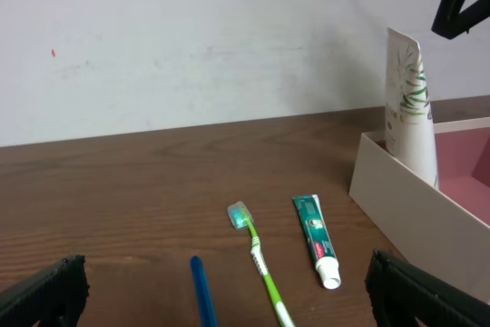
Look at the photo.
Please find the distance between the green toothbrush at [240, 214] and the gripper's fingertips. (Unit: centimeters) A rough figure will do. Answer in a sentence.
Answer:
The straight-line distance between the gripper tips and the green toothbrush at [240, 214] is 27 centimetres.
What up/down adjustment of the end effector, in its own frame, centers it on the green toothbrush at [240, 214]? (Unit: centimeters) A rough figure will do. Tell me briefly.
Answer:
It's 14 centimetres down.
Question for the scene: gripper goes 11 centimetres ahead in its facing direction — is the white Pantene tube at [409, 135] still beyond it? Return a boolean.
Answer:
true
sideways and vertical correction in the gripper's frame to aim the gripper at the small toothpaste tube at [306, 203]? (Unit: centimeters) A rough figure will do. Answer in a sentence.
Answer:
The gripper should go 11 centimetres to the right and 13 centimetres down.
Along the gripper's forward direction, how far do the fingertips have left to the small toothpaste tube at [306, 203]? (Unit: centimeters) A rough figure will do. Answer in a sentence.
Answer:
The small toothpaste tube at [306, 203] lies ahead of the gripper tips, along the gripper axis, by 24 centimetres.
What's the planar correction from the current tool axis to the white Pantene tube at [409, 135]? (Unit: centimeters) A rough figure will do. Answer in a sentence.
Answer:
The gripper should go 18 centimetres to the right and 3 centimetres down.
